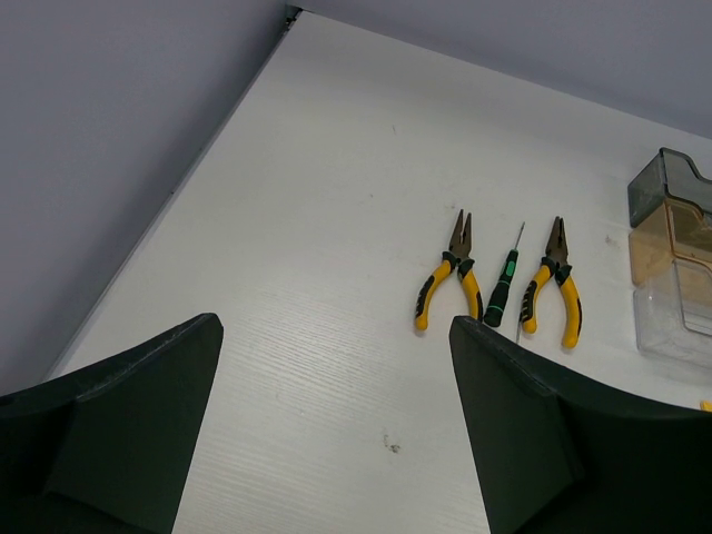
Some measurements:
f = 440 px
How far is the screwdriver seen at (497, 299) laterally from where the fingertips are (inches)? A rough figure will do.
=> right: 6 inches
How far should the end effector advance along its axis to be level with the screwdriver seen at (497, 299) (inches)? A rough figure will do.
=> roughly 7 inches
